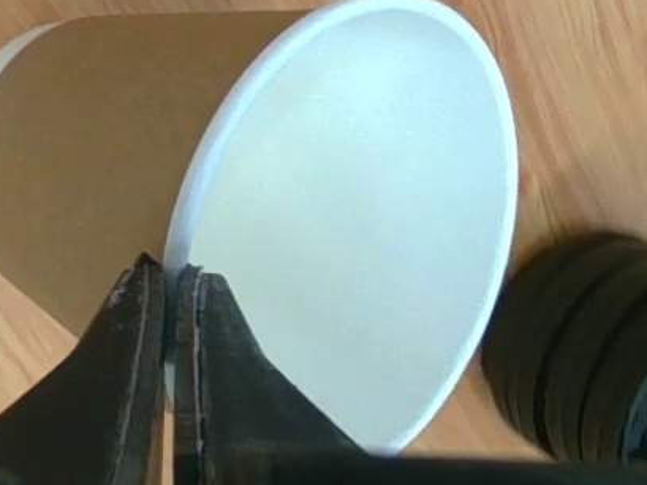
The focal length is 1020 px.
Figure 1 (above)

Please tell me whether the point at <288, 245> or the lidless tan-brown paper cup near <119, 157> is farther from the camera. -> point at <288, 245>
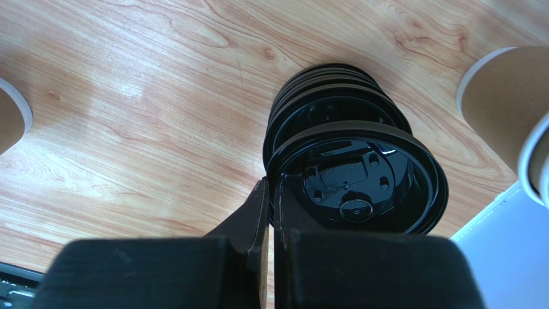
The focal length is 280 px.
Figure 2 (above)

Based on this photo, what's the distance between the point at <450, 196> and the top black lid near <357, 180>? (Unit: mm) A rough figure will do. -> 192
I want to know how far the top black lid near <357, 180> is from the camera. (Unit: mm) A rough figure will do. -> 140
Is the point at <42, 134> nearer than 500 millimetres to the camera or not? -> yes
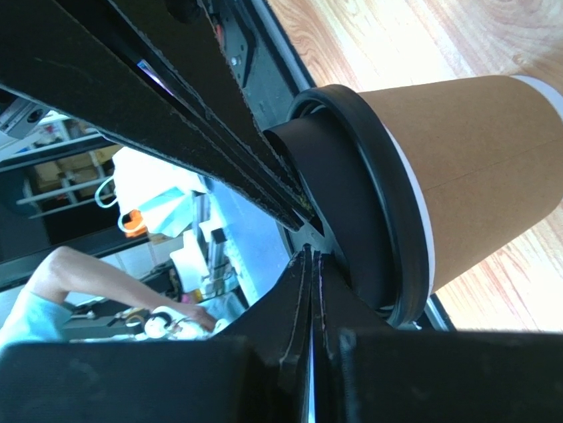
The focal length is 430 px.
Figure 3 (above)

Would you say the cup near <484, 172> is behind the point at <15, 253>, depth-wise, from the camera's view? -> no
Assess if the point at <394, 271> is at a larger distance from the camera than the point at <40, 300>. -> no
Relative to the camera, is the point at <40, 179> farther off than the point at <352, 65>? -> yes
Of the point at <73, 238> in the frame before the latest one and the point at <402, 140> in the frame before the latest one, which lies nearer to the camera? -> point at <402, 140> in the frame before the latest one
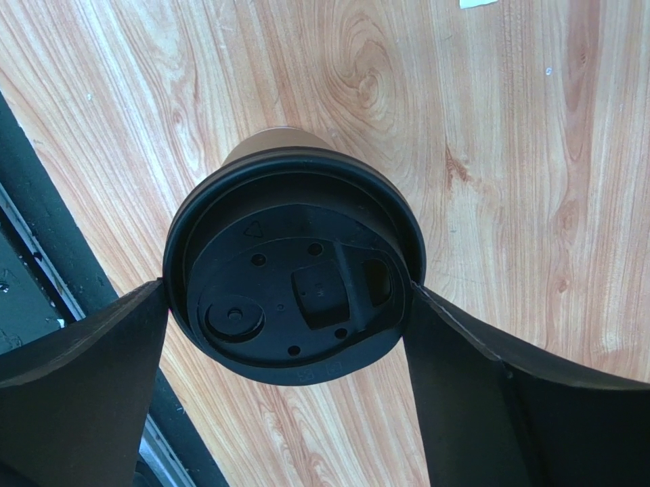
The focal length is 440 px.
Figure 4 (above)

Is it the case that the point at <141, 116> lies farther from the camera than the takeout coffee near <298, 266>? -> yes
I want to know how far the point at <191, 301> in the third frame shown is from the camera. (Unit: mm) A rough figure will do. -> 1114
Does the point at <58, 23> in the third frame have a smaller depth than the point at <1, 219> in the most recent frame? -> yes
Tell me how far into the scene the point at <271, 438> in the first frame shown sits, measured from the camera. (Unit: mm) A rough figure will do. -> 88
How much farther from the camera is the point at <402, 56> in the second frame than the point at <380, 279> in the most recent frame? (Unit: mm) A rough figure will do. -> 73
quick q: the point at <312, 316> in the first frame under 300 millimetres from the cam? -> yes
